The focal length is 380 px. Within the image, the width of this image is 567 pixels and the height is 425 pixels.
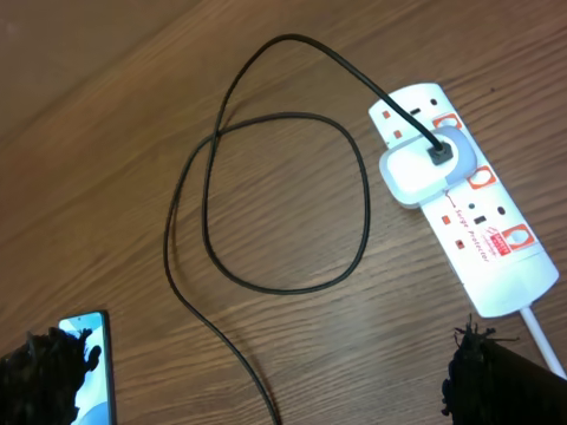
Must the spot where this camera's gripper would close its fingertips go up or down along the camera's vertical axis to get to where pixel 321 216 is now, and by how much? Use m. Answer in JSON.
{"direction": "up", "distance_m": 0.030}

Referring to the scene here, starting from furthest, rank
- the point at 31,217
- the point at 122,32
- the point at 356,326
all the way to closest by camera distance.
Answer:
the point at 31,217 → the point at 122,32 → the point at 356,326

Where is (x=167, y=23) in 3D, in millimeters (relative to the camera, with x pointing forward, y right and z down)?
(503, -156, -253)

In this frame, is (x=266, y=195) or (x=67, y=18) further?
(x=67, y=18)

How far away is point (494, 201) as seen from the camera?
0.314m

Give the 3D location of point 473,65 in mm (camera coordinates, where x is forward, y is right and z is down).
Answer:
(360, 176, -137)

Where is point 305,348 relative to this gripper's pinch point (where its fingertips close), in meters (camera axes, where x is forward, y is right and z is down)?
(0.272, 0.024, 0.096)

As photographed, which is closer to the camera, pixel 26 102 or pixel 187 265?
pixel 187 265

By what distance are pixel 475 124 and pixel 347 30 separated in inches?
6.61

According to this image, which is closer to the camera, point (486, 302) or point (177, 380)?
point (486, 302)

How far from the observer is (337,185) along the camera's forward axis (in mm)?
385

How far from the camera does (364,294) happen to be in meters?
0.357

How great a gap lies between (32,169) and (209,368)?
0.397 m

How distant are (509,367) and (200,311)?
0.371 metres

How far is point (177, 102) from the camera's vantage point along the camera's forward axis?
0.474 metres

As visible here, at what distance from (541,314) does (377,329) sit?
129mm

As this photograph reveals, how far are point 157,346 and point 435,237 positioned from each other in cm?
31.2

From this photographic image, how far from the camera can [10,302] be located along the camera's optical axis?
1.683 feet

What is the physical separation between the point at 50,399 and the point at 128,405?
1.322 ft

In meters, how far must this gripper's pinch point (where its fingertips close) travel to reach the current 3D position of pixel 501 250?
0.270

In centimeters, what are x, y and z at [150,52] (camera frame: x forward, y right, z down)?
(50.5, -17.8, -21.4)

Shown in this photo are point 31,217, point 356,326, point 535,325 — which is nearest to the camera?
point 535,325

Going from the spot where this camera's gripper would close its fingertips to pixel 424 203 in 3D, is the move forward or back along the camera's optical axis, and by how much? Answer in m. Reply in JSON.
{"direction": "forward", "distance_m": 0.226}

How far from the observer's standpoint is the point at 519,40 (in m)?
0.350

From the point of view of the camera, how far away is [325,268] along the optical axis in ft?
1.226

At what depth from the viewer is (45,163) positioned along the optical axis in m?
0.539

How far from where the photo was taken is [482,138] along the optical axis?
1.133ft
